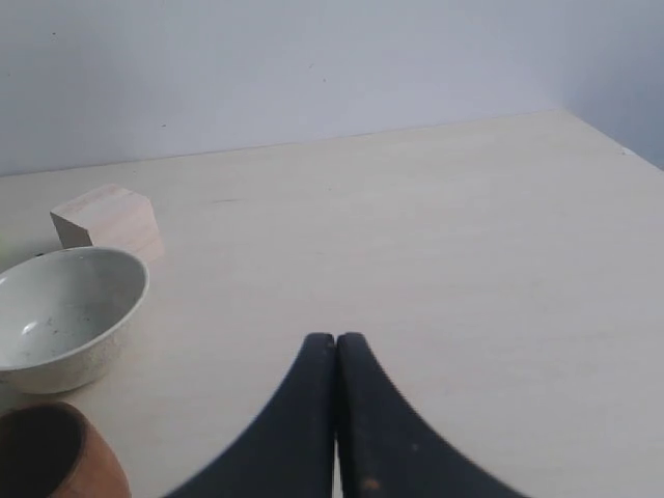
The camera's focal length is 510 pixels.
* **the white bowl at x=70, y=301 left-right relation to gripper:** Left.
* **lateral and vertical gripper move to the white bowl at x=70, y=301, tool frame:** Left by 8 inches / down by 5 inches.
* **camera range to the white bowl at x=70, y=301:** 16 inches.
